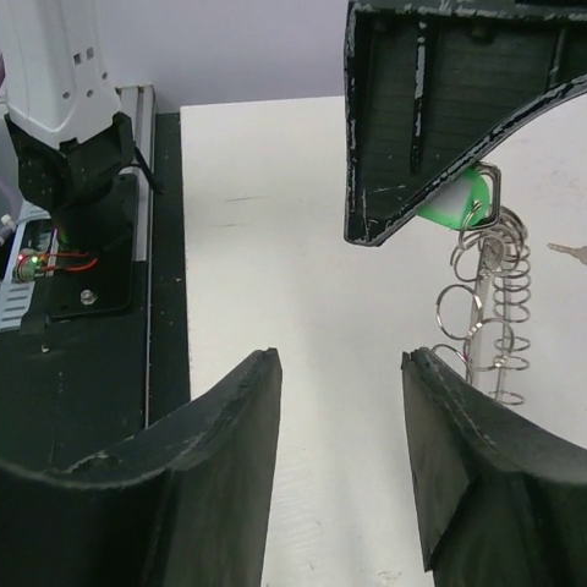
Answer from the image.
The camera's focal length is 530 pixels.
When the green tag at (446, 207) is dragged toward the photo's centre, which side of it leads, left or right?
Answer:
left
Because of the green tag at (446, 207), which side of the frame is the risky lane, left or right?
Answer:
right
